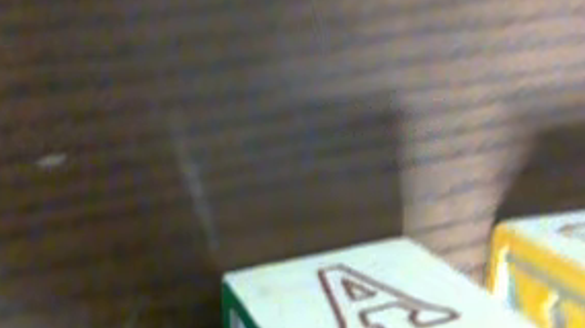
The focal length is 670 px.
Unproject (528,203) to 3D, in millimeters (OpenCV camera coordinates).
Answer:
(38, 7, 118)

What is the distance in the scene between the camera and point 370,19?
0.314 feet

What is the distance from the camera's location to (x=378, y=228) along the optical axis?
0.106 meters

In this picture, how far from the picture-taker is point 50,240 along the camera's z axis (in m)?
0.085

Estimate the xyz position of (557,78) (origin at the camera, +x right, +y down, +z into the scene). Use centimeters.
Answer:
(4.1, -1.4, 11.3)

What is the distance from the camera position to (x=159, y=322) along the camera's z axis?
0.095 meters

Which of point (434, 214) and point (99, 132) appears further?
point (434, 214)

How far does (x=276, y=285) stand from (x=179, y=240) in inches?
0.58

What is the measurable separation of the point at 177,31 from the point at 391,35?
0.032 m

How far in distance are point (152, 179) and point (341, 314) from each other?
0.100ft

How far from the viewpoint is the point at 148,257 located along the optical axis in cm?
9.2

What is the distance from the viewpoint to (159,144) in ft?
0.288

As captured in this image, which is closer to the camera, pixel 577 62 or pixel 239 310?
pixel 239 310

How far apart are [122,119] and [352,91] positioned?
3.3cm

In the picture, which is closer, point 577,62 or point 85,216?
point 85,216

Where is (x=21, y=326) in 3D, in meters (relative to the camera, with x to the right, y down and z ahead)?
(-0.037, 0.022, 0.087)

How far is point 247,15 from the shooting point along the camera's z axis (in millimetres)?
88

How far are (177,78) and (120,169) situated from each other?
14mm

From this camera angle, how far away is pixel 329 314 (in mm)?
89

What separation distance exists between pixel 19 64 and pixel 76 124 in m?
0.010

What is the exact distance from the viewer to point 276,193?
9.7 centimetres
